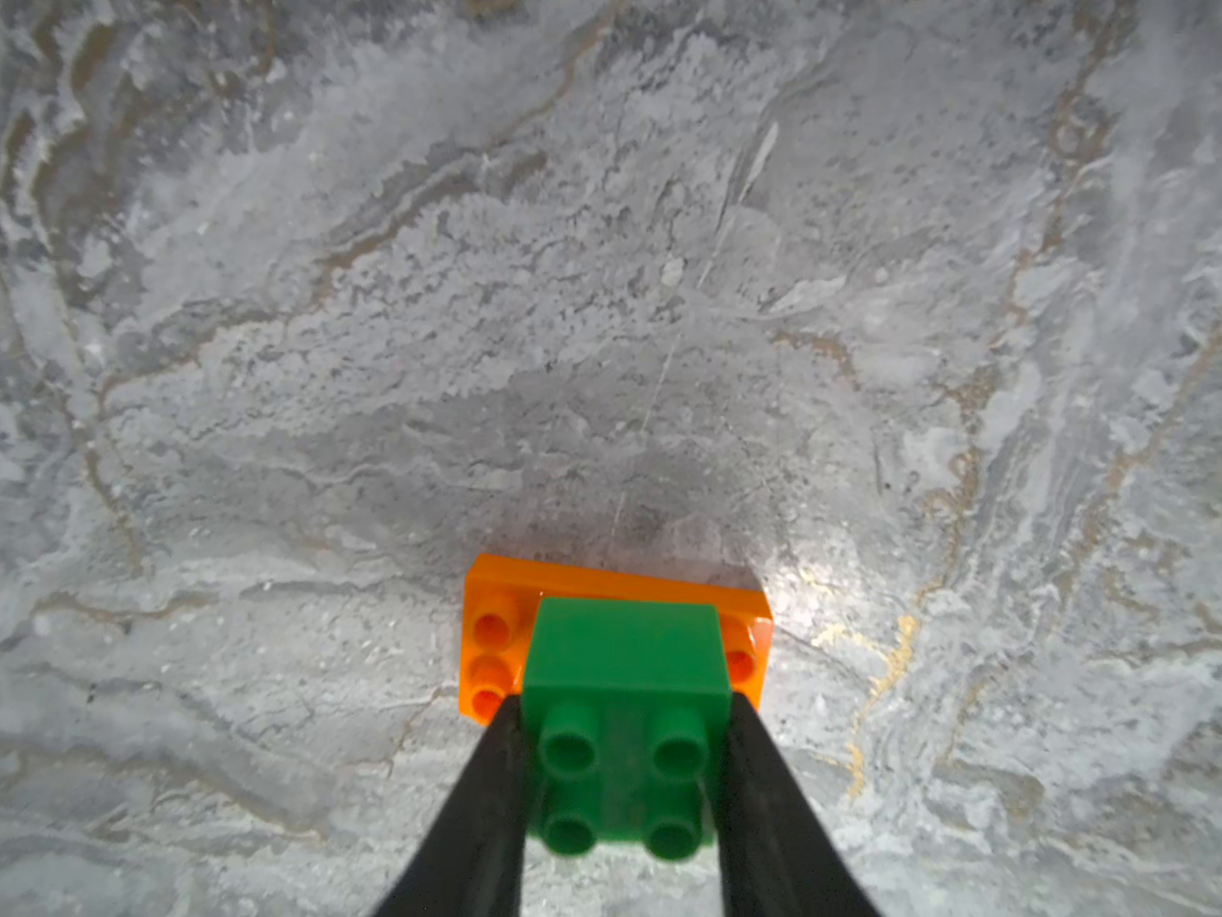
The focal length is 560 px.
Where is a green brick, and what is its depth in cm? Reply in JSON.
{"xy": [628, 678], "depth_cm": 8.1}
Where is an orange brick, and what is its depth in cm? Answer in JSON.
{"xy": [507, 585], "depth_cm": 11.2}
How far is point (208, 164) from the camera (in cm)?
10.9
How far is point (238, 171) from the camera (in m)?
0.11
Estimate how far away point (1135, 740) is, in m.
0.12
